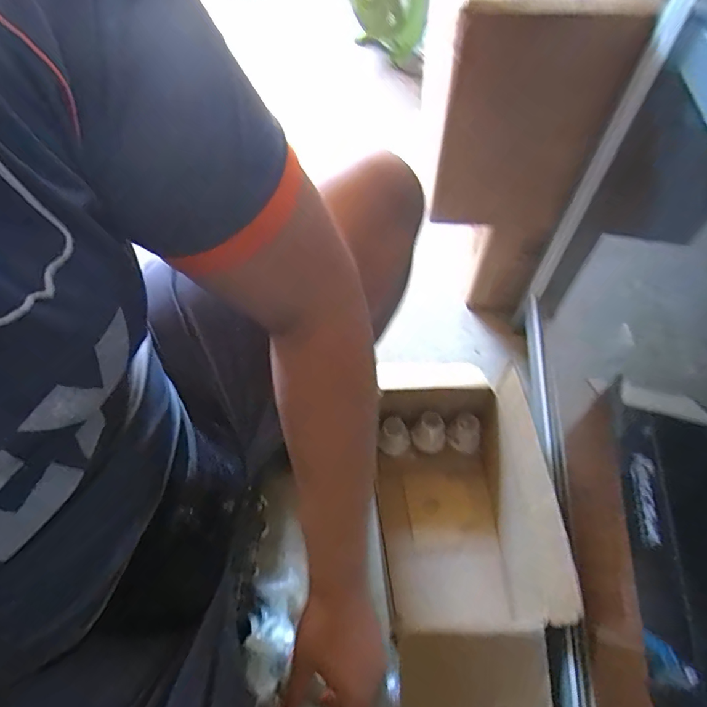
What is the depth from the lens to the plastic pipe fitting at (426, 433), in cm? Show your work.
Edges: (428, 411), (428, 454)
Real size parallel to the image plane ~ 7.2 cm
Size in the image = 454 - 411 = 43 px
Focal length ~ 450 px
Depth = focal length * real size / size in the image = 450 * 7.2 / 43 = 75.3 cm
